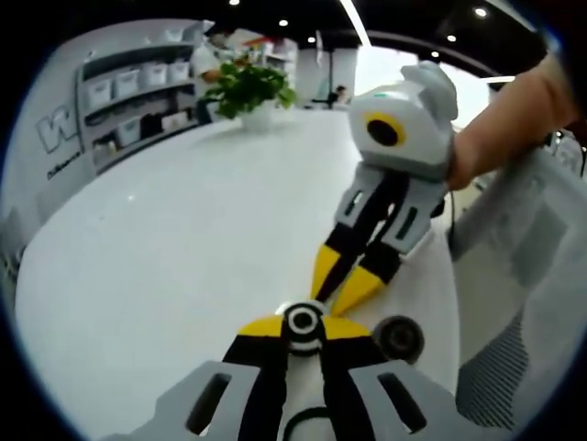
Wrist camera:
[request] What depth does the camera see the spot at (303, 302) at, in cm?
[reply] 13.4
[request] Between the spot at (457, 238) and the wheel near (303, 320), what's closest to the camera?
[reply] wheel near (303, 320)
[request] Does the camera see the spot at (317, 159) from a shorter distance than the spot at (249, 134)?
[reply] Yes.
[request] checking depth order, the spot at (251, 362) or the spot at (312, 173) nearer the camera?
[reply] spot at (251, 362)
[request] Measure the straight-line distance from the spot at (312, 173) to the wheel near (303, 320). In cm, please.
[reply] 29.0
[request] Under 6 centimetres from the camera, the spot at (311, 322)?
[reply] No.
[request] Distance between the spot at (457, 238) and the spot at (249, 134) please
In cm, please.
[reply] 70.6
